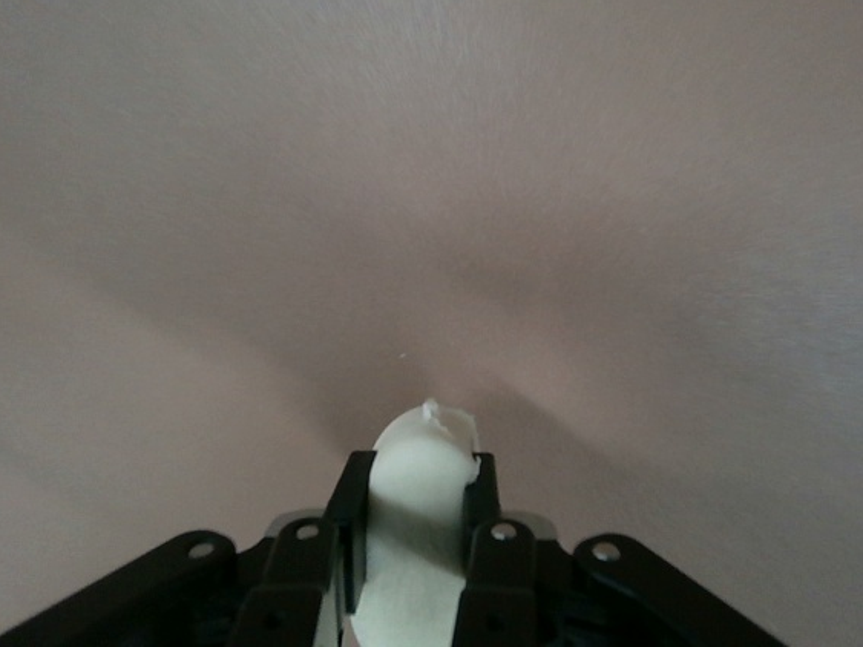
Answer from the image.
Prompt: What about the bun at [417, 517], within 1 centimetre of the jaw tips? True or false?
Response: False.

